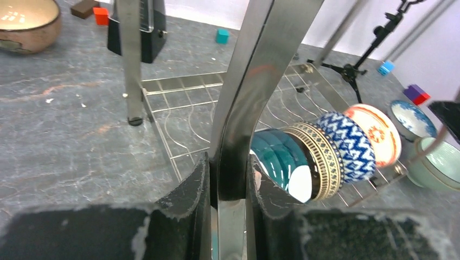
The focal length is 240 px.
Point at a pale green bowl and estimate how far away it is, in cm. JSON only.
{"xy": [433, 173], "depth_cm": 43.1}
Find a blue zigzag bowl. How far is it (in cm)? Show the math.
Position in the image: (345, 132)
Endpoints: (334, 112), (365, 179)
Apparent size = sqrt((365 - 334)**2 + (179 - 112)**2) = 74 px
Real size ~ 9.5 cm
Depth = focal length * real size / apparent size = 240 * 9.5 / 74 = 30.8 cm
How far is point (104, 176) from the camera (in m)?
0.318
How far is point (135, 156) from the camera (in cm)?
34.8
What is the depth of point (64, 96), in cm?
37.3
